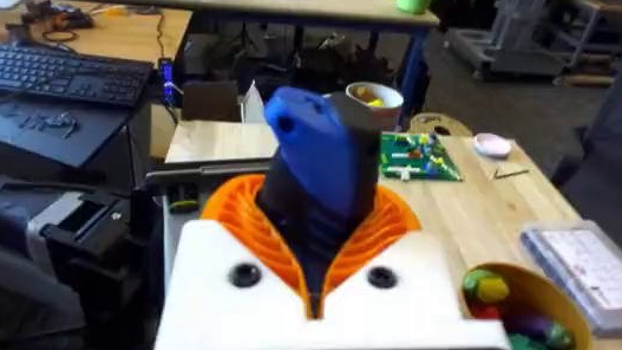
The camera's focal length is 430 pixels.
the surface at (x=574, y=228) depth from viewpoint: 0.73 metres
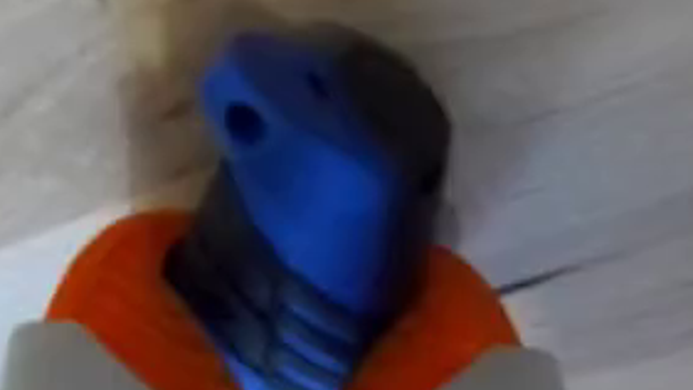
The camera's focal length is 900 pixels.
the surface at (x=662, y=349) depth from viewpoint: 0.22 metres
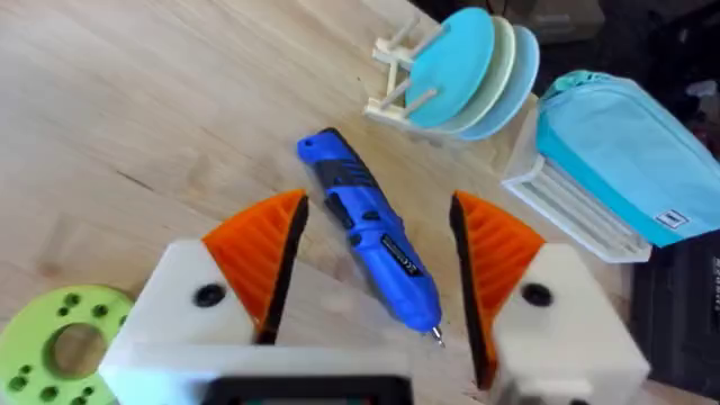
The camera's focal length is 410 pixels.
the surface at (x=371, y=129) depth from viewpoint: 0.42 metres
